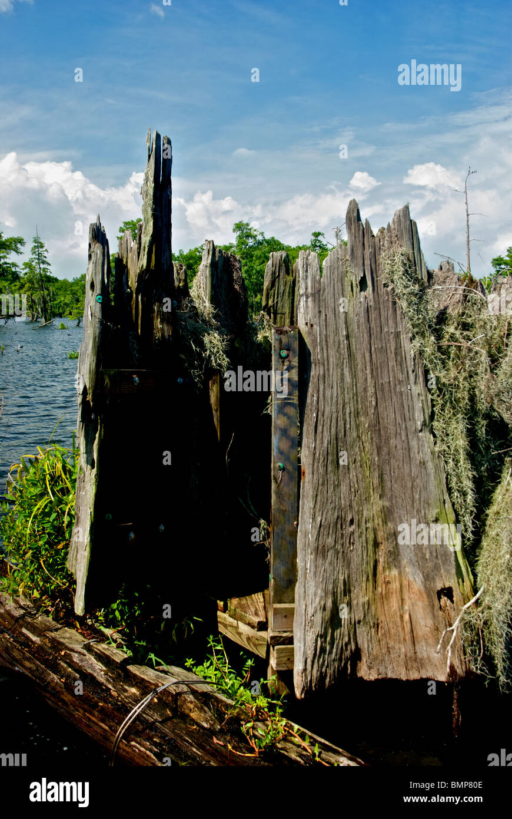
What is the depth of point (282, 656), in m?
3.703
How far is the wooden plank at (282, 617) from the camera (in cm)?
374.2
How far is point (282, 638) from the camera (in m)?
3.725
